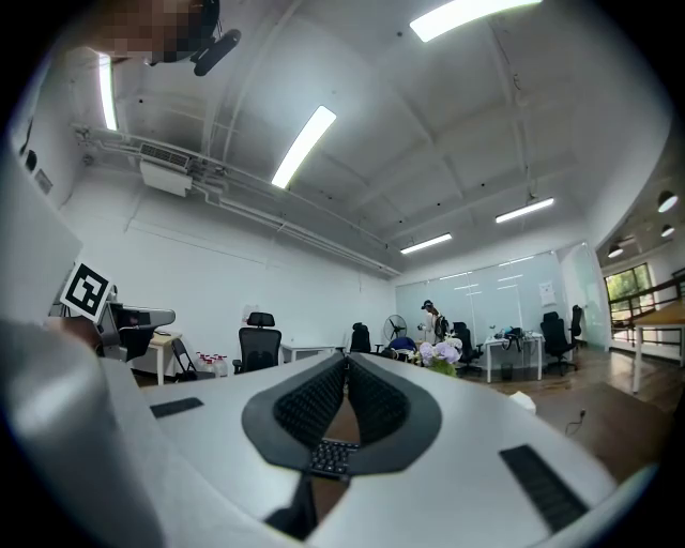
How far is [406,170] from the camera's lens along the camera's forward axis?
2368mm

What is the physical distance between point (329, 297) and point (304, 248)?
1.181 meters

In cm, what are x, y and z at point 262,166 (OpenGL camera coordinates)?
(-149.7, 189.9, -234.6)

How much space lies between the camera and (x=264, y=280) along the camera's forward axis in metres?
2.673

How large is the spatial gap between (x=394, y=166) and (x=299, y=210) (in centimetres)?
208.3

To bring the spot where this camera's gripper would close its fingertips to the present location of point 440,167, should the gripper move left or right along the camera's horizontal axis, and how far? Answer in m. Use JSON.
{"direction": "right", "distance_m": 1.657}

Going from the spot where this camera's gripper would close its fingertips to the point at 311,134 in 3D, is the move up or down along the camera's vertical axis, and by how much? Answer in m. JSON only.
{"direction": "up", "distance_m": 1.392}

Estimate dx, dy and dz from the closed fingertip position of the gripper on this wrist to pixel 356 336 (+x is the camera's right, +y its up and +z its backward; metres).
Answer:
(0.207, -1.341, -3.381)

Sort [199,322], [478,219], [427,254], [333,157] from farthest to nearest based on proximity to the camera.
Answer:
[427,254]
[478,219]
[333,157]
[199,322]

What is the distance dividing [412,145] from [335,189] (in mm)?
1672

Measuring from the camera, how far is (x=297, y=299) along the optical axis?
3.007 metres

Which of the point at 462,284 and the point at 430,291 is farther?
the point at 430,291

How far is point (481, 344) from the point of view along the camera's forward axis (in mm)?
2584

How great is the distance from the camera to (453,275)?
12.121 feet

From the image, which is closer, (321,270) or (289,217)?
(289,217)

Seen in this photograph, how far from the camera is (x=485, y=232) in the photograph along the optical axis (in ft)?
10.614

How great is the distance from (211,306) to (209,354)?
716mm

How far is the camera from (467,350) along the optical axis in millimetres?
2577

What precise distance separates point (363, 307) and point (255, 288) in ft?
8.583

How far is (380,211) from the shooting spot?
3.647 meters

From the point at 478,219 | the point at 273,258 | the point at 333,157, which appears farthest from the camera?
the point at 478,219

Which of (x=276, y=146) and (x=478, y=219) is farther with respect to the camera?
(x=478, y=219)

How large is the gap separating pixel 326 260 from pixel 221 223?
2299mm

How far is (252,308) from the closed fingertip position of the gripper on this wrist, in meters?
2.821

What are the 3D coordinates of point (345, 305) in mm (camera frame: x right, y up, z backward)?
(-66, -736, -3765)

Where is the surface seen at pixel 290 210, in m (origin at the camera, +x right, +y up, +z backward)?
(-1.180, 1.320, -3.103)

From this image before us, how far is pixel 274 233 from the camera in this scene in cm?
300.2
